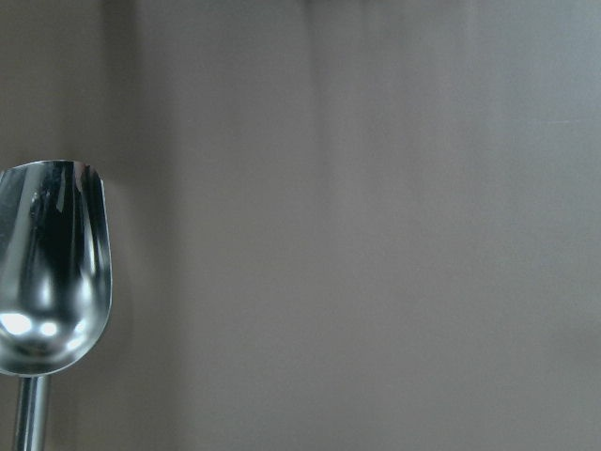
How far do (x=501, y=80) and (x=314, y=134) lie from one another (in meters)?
0.153

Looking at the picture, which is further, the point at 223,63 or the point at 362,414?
the point at 362,414

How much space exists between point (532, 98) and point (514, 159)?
50 millimetres

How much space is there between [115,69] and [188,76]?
0.053 metres

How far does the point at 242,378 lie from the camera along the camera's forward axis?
1.120 feet

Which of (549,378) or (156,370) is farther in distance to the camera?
(549,378)

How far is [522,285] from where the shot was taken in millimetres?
351

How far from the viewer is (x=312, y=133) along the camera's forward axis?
1.089 ft

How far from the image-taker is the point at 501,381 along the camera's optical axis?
356mm

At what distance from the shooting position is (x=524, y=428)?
36.0 cm

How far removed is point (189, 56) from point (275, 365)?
24.4cm

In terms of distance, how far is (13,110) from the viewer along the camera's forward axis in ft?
1.039

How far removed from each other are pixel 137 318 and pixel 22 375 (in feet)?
0.264

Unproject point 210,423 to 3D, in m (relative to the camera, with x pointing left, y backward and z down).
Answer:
(0.072, -0.342, 0.157)

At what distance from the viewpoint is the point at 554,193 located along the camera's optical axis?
348 mm

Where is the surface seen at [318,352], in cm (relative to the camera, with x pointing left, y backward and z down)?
(-1.4, -34.4, 10.2)

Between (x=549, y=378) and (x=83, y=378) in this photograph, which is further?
(x=549, y=378)

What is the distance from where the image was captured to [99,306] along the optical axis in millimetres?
304

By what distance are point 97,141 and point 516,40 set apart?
33.0cm

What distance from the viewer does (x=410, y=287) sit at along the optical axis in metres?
0.345

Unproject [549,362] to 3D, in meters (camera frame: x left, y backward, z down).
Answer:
(-0.205, -0.357, 0.114)
